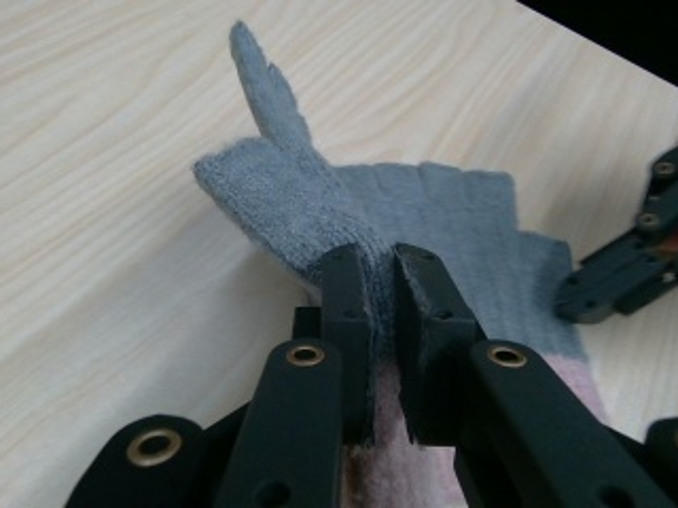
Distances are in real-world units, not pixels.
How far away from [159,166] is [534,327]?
0.178 meters

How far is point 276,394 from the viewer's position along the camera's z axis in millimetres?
63

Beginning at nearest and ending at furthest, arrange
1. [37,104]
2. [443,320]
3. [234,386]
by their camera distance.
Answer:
[443,320]
[234,386]
[37,104]

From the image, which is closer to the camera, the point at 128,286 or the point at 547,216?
the point at 128,286

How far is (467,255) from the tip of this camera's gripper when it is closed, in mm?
103

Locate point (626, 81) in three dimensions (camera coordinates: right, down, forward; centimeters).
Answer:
(20.7, -12.4, 33.0)

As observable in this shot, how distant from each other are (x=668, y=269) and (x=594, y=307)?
29mm

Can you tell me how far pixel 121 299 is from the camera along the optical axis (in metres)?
0.172

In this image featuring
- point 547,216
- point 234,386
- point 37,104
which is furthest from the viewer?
point 547,216

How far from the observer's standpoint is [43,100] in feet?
0.704

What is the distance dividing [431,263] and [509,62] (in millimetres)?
263

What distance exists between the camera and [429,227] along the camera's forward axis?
208 mm

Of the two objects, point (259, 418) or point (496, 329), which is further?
point (496, 329)

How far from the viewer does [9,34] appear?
9.12 inches

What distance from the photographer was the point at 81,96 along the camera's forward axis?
22.0cm

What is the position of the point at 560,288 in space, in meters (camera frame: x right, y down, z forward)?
(0.093, 0.015, 0.193)

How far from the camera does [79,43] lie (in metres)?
0.239

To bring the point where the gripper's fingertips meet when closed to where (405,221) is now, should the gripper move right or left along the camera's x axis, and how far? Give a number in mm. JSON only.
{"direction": "right", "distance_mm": 21}

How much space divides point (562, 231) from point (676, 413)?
95 mm

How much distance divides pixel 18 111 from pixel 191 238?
0.105 meters

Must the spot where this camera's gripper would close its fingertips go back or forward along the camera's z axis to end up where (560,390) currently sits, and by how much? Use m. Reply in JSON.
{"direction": "back", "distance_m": 0.049}

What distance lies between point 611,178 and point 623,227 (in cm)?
3.7

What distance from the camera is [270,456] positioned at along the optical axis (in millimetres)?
53

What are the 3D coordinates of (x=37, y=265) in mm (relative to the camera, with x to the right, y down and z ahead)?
(-114, 4, 172)

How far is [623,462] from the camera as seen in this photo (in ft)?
0.168

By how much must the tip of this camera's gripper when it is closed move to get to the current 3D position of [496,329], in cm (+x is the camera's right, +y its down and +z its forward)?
(5.6, 2.3, 7.5)

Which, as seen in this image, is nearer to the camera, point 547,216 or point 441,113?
point 547,216
